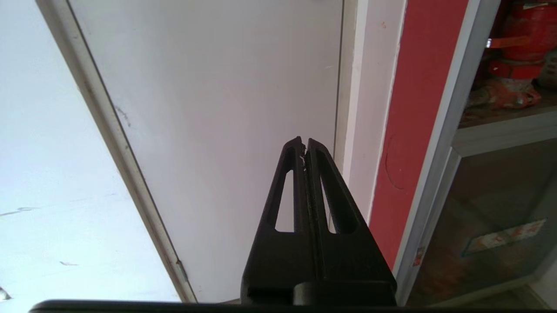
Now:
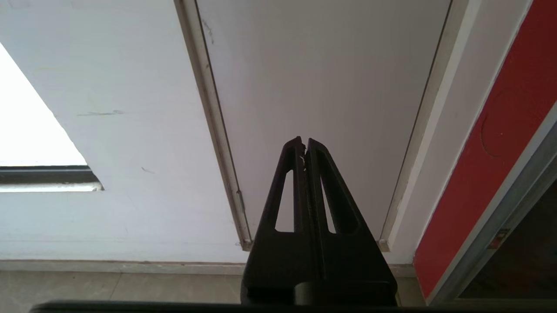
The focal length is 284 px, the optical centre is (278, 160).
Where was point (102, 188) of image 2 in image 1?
[7, 297]
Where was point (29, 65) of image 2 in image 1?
out of view
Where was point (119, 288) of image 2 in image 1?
out of view
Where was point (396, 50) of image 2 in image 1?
[304, 112]
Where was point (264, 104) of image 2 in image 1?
[191, 173]
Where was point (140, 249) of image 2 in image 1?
out of view
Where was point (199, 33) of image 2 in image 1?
[114, 118]
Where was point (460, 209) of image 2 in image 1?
[385, 236]
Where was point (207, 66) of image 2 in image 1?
[126, 147]
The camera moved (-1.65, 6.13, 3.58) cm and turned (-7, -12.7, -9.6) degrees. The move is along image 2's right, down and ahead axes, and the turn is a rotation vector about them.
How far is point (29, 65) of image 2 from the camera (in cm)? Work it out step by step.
Match in image 1: out of view, so can't triangulate
Depth by eye ≈ 63.0 cm
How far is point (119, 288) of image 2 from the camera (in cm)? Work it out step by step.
Match in image 1: out of view, so can't triangulate
Depth by eye ≈ 117.8 cm
